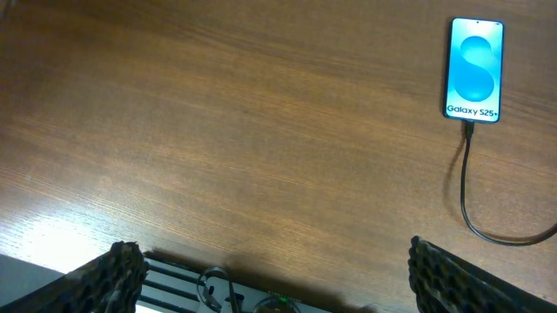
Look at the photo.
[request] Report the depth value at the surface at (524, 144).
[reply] Along the camera's viewing axis, the surface at (524, 144) is 39.8 centimeters out.
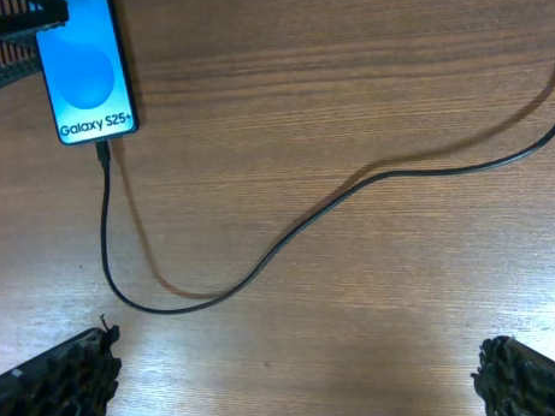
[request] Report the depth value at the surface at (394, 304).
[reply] Along the camera's viewing axis, the surface at (394, 304) is 31.0 centimeters out.
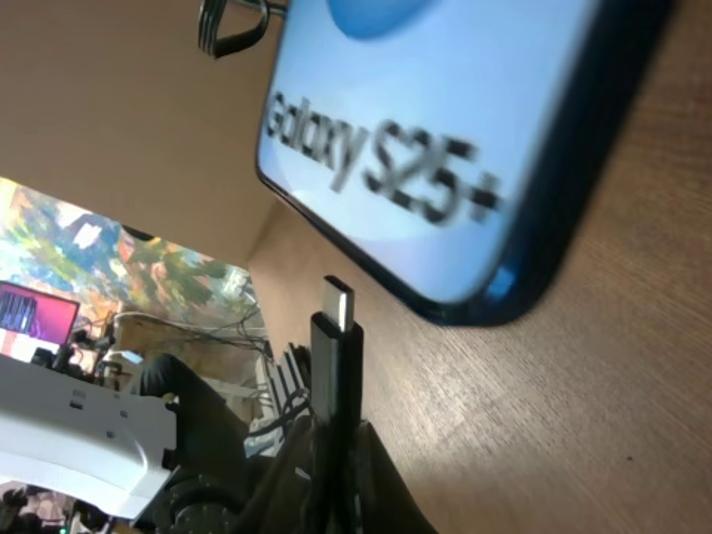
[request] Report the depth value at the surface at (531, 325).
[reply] Along the camera's viewing axis, the surface at (531, 325) is 31.2 centimeters out.
